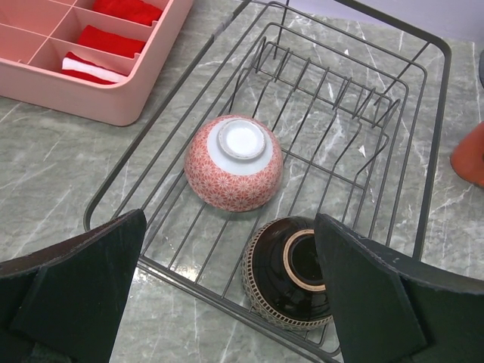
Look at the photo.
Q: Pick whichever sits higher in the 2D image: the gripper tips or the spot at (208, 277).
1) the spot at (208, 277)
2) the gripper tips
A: 2
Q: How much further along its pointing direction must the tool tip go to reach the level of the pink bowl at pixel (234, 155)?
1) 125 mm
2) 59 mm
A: 1
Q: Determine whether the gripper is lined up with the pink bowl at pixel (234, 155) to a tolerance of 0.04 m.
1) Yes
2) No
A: 2
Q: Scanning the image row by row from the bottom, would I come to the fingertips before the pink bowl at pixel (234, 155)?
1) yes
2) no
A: 1
